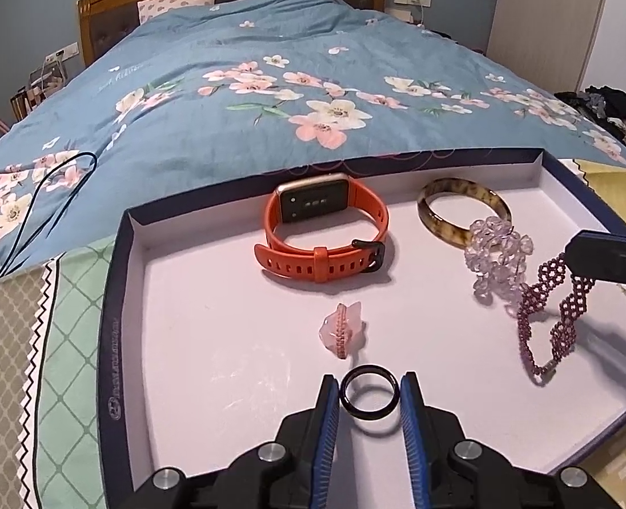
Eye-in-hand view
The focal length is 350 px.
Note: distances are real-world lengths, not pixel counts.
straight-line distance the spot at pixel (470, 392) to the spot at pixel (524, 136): 548 millimetres
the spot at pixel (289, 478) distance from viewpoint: 70 millimetres
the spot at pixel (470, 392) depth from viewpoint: 129 millimetres
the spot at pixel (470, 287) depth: 169 millimetres
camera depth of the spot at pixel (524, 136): 506 millimetres
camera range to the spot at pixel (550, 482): 55 millimetres
